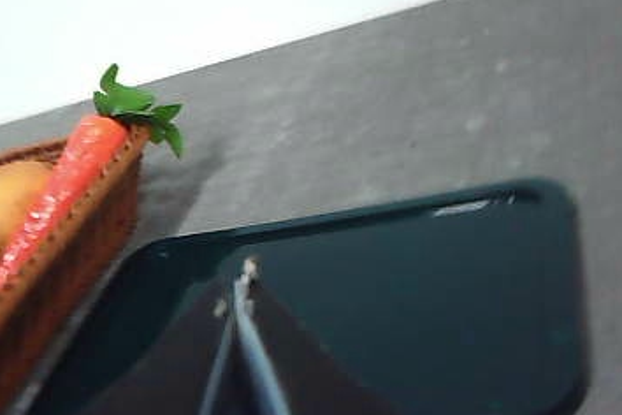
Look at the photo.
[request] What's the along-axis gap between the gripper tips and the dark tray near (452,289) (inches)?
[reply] 8 inches
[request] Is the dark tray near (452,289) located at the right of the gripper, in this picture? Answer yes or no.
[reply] yes
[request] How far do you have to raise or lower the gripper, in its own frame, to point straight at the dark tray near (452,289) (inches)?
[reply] down: 5 inches
